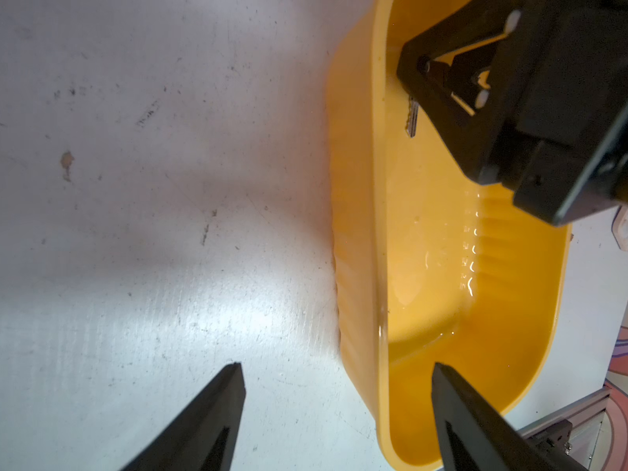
Taking depth into account, the surface at 54,402 and the surface at 451,187 are 254mm apart.
Taking depth into account, the surface at 541,450 and the surface at 430,209 are 411mm apart.
Taking depth into account, the surface at 192,255 and the surface at 191,237 are 9mm apart.
Looking through the camera, the surface at 56,185 is about 112mm away.
Relative to the camera, the surface at 192,255 sits at a depth of 137mm.
Along the optical axis, the surface at 541,450 is offset behind the surface at 191,237 by 213mm.
The camera depth at the surface at 451,187 is 198mm.
